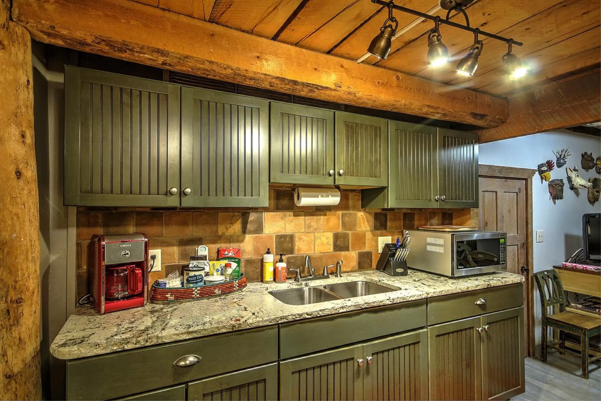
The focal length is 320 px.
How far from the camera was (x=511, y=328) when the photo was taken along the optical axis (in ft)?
7.72

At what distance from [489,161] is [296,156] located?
215 cm

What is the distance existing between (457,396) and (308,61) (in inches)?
90.3

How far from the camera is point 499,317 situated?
89.7 inches

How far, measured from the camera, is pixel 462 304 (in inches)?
83.6

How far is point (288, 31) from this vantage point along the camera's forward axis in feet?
5.37

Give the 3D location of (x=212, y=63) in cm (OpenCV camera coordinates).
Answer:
(-44, -68, 159)

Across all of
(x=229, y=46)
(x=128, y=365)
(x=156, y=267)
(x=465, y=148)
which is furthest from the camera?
(x=465, y=148)

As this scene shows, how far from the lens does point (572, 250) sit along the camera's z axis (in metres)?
3.91

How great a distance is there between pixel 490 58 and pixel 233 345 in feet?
7.00

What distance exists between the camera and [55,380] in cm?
159

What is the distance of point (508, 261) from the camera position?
320cm

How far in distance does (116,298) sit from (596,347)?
455cm

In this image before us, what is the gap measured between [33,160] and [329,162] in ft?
4.96

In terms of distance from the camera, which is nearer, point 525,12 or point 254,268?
point 525,12

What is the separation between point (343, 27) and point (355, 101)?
0.54m

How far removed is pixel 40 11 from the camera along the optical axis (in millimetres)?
1286

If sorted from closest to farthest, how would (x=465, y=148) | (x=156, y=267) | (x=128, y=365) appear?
(x=128, y=365)
(x=156, y=267)
(x=465, y=148)

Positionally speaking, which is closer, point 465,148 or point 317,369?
point 317,369

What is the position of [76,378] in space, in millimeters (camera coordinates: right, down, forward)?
(-842, 670, 1210)

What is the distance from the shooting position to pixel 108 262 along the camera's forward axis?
150 cm

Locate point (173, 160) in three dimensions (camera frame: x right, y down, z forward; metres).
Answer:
(-0.66, -0.20, 1.67)

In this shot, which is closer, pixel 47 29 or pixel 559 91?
pixel 47 29
